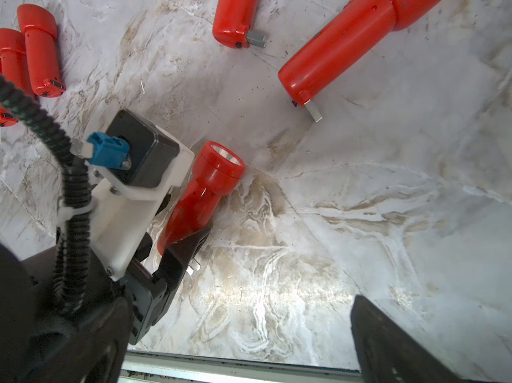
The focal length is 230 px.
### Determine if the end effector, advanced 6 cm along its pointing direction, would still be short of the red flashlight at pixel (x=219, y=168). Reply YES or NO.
YES

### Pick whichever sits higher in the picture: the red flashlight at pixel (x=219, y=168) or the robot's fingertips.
the red flashlight at pixel (x=219, y=168)

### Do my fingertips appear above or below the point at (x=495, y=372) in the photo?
above

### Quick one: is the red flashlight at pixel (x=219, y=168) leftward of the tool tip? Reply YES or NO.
YES

